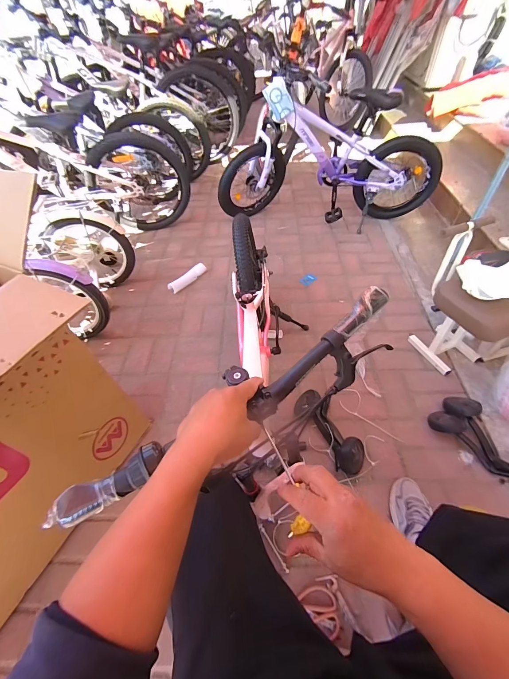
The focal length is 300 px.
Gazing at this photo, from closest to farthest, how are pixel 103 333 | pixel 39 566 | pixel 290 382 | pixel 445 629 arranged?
pixel 445 629 → pixel 290 382 → pixel 39 566 → pixel 103 333

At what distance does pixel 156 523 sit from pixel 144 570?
3.6cm

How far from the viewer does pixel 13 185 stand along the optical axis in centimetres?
63.9

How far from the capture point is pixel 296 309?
1.40m

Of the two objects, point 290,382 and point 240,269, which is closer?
point 290,382

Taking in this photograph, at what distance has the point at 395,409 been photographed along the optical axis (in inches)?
42.03

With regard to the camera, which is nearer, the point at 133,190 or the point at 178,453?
the point at 178,453

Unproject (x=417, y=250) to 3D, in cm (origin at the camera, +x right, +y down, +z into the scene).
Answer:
(93.4, -50.7, 172.2)

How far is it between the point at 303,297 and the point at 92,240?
1.00 m

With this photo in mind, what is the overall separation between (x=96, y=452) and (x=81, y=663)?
0.70 metres

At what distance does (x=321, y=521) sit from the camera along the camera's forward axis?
1.039ft

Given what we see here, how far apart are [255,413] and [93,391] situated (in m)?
0.55

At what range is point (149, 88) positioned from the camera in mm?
1933

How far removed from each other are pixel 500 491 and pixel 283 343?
84.2cm

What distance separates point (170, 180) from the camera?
6.720 feet

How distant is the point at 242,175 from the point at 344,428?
55.27 inches

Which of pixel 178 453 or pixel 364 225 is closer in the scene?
pixel 178 453

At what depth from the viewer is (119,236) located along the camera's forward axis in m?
1.32

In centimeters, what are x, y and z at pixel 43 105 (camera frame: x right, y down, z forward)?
(-125.7, -139.2, 178.7)

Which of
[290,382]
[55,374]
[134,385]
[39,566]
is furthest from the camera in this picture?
[134,385]

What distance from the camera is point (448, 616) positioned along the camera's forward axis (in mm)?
280

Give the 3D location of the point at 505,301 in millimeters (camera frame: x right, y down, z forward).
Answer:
(785, -120, 939)

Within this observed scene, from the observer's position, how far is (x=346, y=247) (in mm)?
1664
